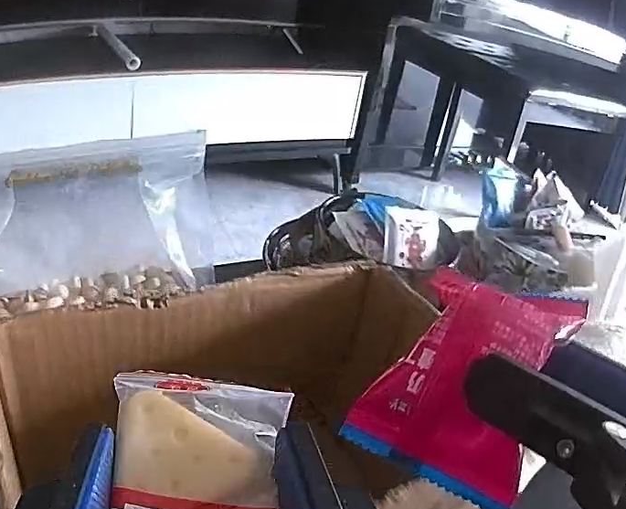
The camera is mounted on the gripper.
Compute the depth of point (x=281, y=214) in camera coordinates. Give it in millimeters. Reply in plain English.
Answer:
The estimated depth of point (x=281, y=214) from the camera is 1543 millimetres.
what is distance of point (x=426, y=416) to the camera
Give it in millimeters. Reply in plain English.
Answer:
In this image, the depth of point (x=426, y=416) is roughly 163 millimetres.
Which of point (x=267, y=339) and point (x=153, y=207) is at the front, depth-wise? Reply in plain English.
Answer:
Of point (x=267, y=339) and point (x=153, y=207), nearest the camera position is point (x=267, y=339).
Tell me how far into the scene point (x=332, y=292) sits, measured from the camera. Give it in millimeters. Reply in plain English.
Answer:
The scene depth at point (x=332, y=292) is 336 millimetres.
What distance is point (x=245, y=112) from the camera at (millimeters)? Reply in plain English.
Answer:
The distance between the lens and point (x=245, y=112) is 1422 millimetres.
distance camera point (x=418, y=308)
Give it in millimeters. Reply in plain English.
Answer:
Point (x=418, y=308) has a depth from the camera of 322 millimetres.
